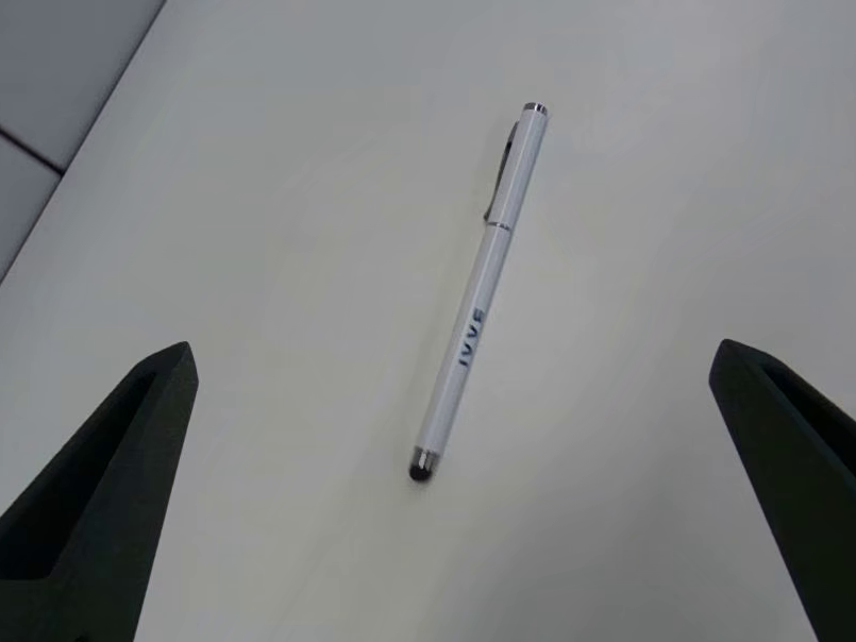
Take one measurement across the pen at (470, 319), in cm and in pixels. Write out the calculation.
Physical span: about 14.2 cm
Edges: (421, 482), (535, 104)
Span in pixels = sqrt((535 - 421)^2 + (482 - 104)^2) = 395 px
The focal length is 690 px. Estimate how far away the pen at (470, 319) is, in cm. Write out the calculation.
Distance = focal length * physical span / span in pixels = 690 * 14.2 / 395 = 24.8 cm
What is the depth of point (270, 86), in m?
0.275
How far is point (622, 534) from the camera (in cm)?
22.8
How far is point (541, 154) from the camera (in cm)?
25.3
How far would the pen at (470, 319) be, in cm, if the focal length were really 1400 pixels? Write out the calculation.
Distance = focal length * physical span / span in pixels = 1400 * 14.2 / 395 = 50.3 cm
